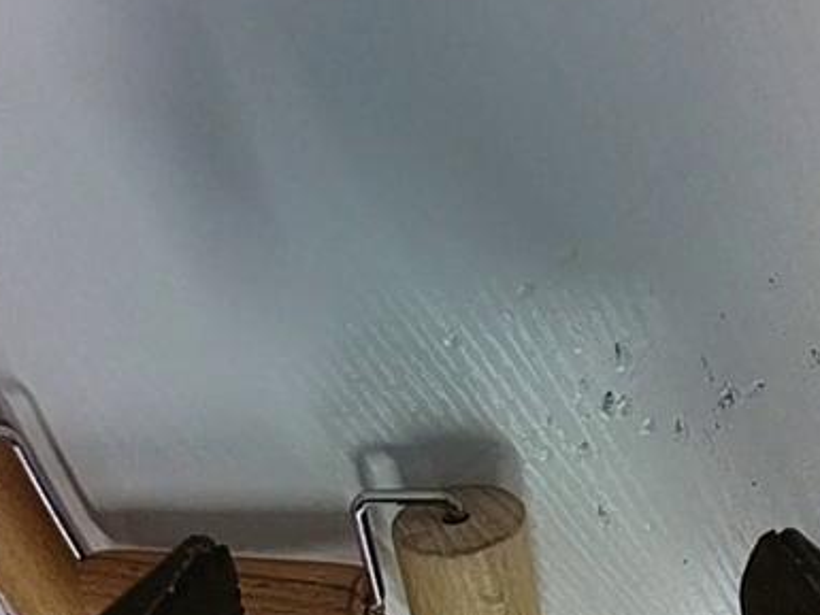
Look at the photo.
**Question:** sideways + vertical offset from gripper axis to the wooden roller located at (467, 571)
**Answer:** left by 8 mm, then down by 41 mm

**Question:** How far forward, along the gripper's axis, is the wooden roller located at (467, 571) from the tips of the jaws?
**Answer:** 29 mm

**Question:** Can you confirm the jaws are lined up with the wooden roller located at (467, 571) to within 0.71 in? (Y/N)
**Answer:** N

